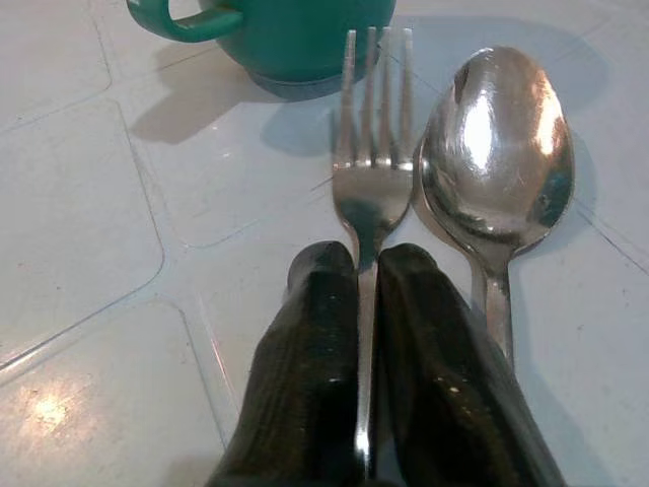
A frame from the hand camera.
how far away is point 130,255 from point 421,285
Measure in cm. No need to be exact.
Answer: 8
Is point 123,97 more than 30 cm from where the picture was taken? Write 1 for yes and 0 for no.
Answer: 0
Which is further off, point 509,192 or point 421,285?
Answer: point 509,192
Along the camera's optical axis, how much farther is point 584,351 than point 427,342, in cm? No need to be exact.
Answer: 2
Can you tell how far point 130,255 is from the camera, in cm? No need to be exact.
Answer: 11
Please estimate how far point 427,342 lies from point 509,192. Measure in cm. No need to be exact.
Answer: 6
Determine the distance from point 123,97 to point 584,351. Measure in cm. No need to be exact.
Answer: 17
